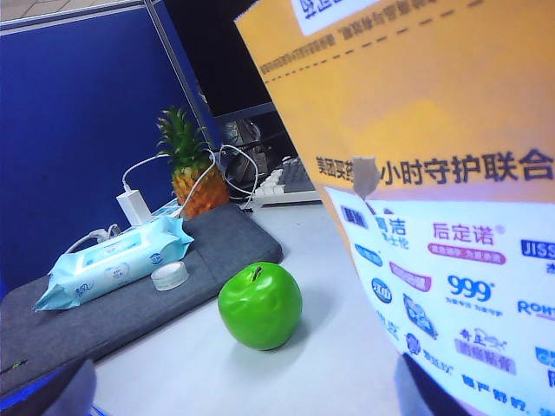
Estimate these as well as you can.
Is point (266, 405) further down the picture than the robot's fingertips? Yes.
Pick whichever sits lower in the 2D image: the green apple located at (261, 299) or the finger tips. The finger tips.
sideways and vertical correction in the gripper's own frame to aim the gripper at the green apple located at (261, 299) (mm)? Left 15 millimetres / down 180 millimetres.
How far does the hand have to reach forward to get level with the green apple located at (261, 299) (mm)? Approximately 202 millimetres.
